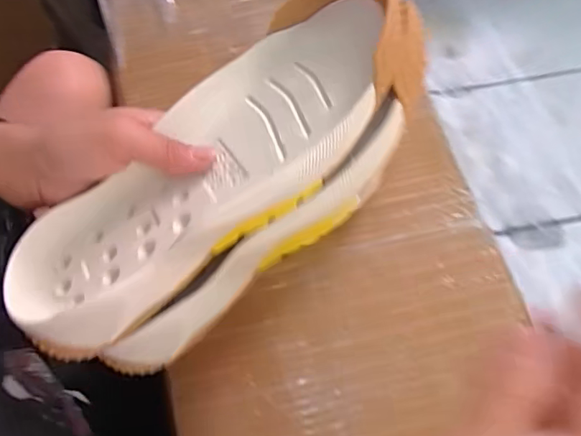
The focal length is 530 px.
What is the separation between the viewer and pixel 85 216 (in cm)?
28.6

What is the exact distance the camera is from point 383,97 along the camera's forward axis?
25.8 centimetres

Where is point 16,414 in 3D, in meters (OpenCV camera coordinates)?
(-0.148, 0.106, 0.280)

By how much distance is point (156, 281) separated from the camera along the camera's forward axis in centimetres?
25.1

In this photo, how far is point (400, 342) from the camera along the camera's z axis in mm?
386

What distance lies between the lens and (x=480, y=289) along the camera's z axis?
1.296 ft

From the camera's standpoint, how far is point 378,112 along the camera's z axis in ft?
0.84

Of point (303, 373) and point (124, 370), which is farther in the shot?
point (303, 373)

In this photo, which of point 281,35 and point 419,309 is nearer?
point 281,35

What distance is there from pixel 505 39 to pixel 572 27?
64mm

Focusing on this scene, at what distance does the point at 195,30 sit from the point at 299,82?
0.27 metres

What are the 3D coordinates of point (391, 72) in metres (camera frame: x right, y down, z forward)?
(0.048, -0.070, 0.256)

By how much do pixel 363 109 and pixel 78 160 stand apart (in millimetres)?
147

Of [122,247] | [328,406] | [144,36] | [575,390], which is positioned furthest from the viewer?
[144,36]

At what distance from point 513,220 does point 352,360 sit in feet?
0.62

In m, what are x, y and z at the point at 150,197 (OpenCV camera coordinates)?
(-0.077, -0.011, 0.286)

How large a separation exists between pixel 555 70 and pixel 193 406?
0.45 m

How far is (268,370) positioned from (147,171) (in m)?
0.18

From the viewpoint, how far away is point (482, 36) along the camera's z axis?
0.54 metres

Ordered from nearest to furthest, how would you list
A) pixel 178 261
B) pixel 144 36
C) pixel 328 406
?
pixel 178 261 < pixel 328 406 < pixel 144 36

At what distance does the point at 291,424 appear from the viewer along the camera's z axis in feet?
1.21

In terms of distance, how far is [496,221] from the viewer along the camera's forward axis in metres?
0.46
